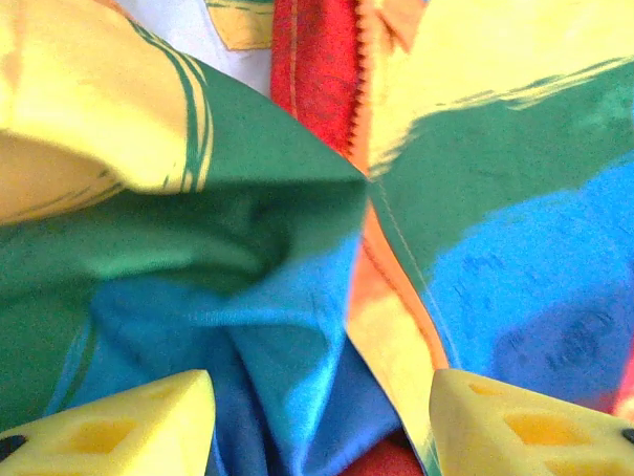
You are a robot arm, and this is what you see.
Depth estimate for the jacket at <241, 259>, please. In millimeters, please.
Measured from the camera, the jacket at <241, 259> is 111 mm away.

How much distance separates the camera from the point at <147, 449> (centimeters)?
Along the camera's viewing axis, the point at <147, 449> is 6.2 cm out.

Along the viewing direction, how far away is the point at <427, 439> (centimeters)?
The camera sees the point at <427, 439> at a depth of 14.2 cm.

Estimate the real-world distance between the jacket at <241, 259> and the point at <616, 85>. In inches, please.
The distance separating the jacket at <241, 259> and the point at <616, 85> is roughly 9.2 in.

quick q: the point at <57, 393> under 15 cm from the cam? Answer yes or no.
yes

